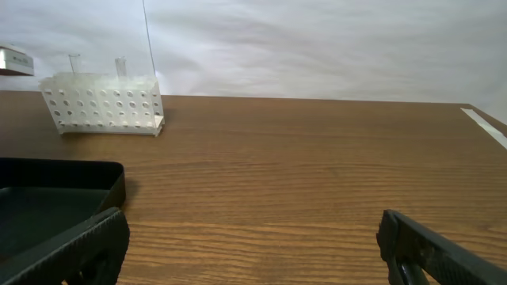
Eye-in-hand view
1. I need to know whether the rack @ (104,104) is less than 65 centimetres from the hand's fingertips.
Yes.
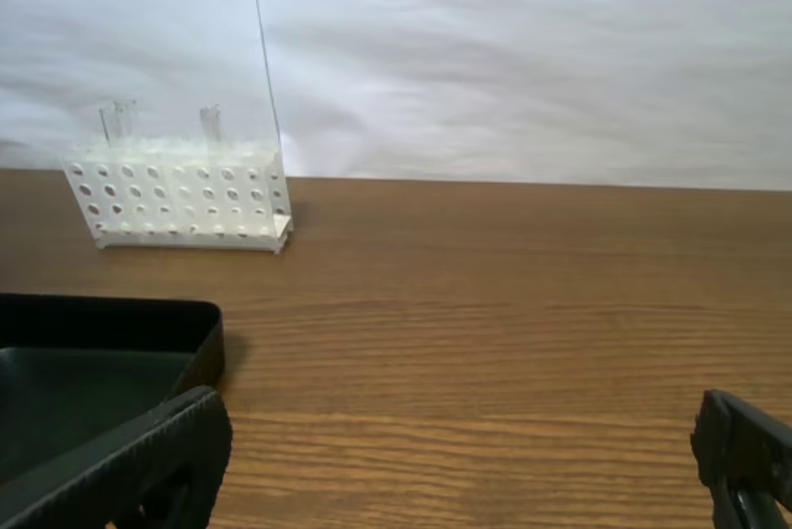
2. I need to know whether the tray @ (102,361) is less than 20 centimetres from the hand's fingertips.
No.
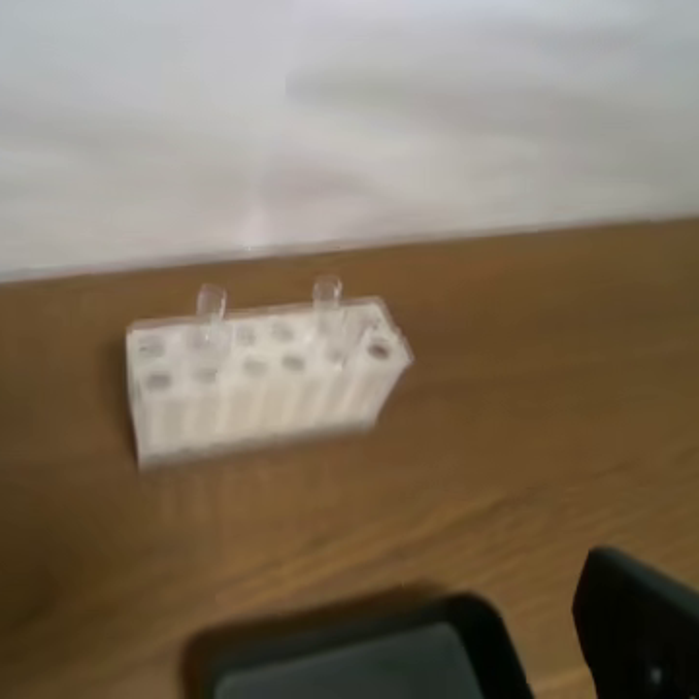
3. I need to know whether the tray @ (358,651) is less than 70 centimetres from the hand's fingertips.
Yes.
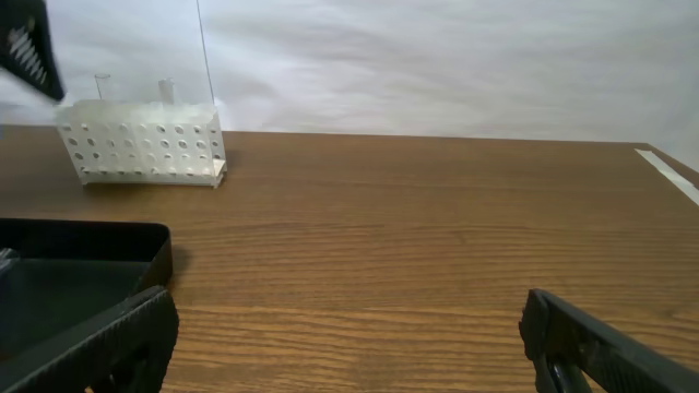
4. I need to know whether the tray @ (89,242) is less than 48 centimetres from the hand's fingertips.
Yes.
